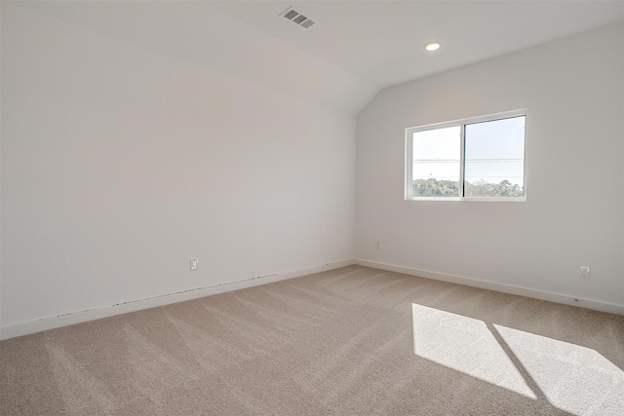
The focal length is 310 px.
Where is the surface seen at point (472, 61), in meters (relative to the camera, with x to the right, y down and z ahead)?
(1.96, -1.79, 3.78)

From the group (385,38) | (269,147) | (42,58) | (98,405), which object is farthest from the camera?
(269,147)

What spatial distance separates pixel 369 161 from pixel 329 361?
11.6 feet

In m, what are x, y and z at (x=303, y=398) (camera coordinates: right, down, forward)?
(-0.04, 1.03, 1.67)

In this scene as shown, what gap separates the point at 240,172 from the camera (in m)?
3.74

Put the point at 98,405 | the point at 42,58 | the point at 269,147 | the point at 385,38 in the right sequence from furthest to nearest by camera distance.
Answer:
the point at 269,147 > the point at 385,38 > the point at 42,58 > the point at 98,405

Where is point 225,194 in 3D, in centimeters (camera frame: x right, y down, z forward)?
(-101, -16, 361)

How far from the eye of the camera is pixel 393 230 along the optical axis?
4680mm

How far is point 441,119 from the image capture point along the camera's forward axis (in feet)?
13.6

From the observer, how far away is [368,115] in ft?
16.4

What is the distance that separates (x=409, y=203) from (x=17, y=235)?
426 centimetres

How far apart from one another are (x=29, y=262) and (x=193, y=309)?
4.39ft

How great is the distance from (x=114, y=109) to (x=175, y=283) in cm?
177

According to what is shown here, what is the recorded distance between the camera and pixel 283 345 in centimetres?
230

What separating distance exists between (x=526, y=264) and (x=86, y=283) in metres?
4.43

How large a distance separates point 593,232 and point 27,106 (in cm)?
513

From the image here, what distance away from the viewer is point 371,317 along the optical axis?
2.88m

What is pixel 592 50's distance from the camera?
3.04m

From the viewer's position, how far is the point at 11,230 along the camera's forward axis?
2359 millimetres

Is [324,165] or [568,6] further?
[324,165]

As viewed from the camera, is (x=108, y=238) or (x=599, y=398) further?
(x=108, y=238)

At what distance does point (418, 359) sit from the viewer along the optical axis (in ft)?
6.86

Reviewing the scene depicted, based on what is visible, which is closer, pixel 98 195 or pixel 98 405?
pixel 98 405
